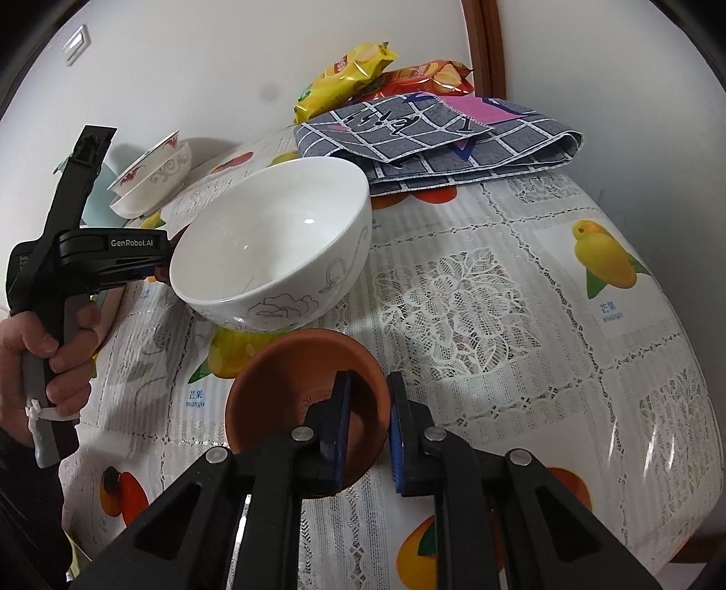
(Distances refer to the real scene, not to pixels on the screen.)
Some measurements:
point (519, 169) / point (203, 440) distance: 0.304 metres
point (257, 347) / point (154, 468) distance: 0.115 metres
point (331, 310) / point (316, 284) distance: 0.050 metres
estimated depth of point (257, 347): 0.157 metres
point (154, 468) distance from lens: 0.119 metres
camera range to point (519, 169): 0.192 metres
